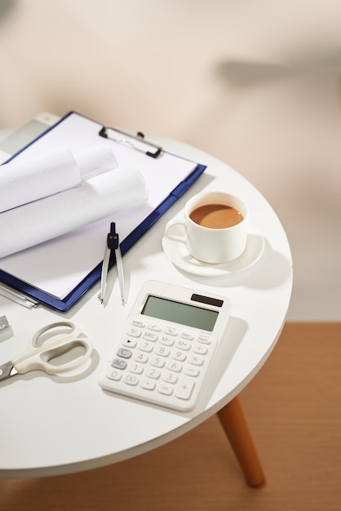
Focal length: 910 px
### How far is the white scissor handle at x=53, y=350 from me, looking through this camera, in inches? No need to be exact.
44 inches

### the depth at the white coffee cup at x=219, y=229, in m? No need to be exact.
1.19 meters

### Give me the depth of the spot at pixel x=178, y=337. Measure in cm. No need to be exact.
113 centimeters

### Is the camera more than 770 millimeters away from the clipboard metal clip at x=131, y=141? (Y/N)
Y

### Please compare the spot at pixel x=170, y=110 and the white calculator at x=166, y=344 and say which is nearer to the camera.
The white calculator at x=166, y=344

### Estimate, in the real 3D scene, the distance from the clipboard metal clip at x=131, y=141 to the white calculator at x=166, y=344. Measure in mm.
420 millimeters

